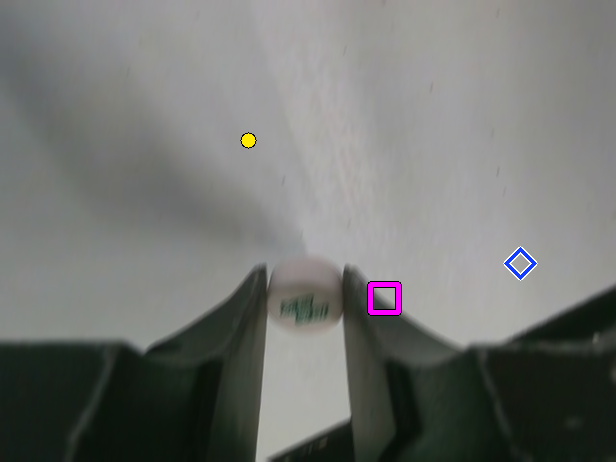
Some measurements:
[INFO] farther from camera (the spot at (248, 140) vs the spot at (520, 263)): spot at (520, 263)
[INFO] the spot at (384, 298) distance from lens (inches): 8
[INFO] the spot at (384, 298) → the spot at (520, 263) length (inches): 4
